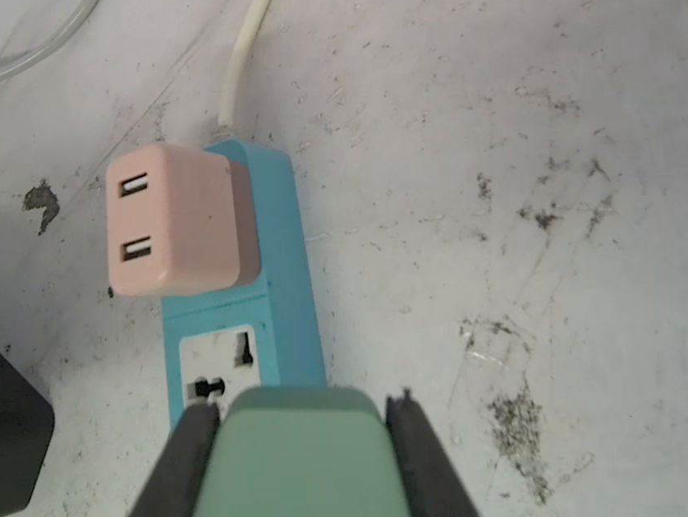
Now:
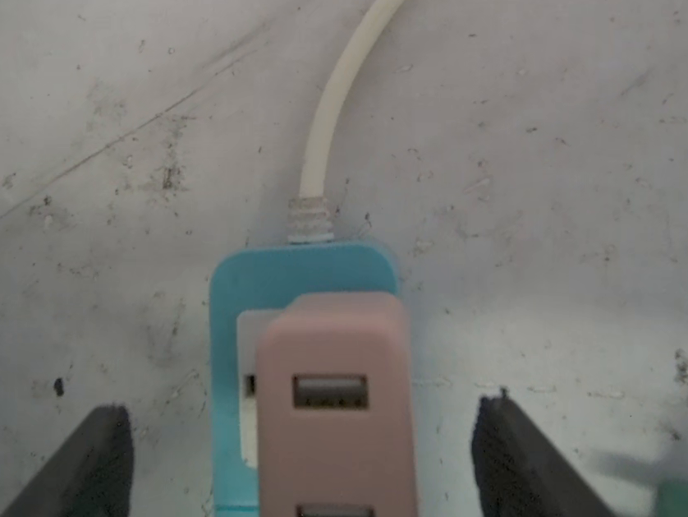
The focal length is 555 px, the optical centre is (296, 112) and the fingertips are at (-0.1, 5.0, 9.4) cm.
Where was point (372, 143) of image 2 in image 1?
[268, 86]
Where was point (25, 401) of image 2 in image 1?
[94, 305]
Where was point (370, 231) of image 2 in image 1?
[272, 145]
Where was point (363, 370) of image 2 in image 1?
[144, 169]
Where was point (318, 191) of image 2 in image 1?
[228, 120]
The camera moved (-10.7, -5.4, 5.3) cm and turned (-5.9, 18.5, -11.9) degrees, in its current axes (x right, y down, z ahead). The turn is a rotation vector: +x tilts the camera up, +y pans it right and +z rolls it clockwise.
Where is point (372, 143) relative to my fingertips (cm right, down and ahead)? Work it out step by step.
Match in image 1: (268, 86)
Lens distortion: small
Corrected for the turn = (268, 86) rotated by (5.9, -18.5, 11.9) degrees = (91, -1)
Disparity in x = 91 - 372 = -281 px
Pixels from centre = 91 - 296 = -205 px
Depth = (focal length · move right - pixels from centre · move ahead) / disparity = (555 · (-10.7) - (-205) · 5.3) / (-281) = (-5938.5 - (-1086.5)) / (-281) = -4852 / (-281) = 17.3 cm
Right of the camera = (x - centre x) · depth / focal length = (372 - 296) · 17.3 / 555 = 2.4 cm
Down from the camera = (y - centre y) · depth / focal length = (143 - 112) · 17.3 / 555 = 1.0 cm
From the fingertips = (right, down, depth) - fingertips = (2.4, 1.0, 17.3) - (-0.1, 5.0, 9.4) = (2.5, -4.0, 7.9) cm
Between the fingers? no
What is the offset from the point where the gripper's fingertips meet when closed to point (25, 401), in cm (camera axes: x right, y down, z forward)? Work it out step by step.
Match in image 1: (94, 305)
Lens distortion: small
Corrected for the turn = (94, 305) rotated by (5.9, -18.5, 11.9) degrees = (-173, 202)
Disparity in y = 202 - 401 = -199 px
Pixels from centre = 202 - 112 = 90 px
Depth = (focal length · move down - pixels from centre · move ahead) / disparity = (555 · (-5.4) - 90 · 5.3) / (-199) = (-2997 - 477) / (-199) = -3474 / (-199) = 17.5 cm
Right of the camera ≈ -8.6 cm
Down from the camera ≈ 8.5 cm
From the fingertips = (right, down, depth) - fingertips = (-8.6, 8.5, 17.5) - (-0.1, 5.0, 9.4) = (-8.5, 3.5, 8.1) cm
Between the fingers? no
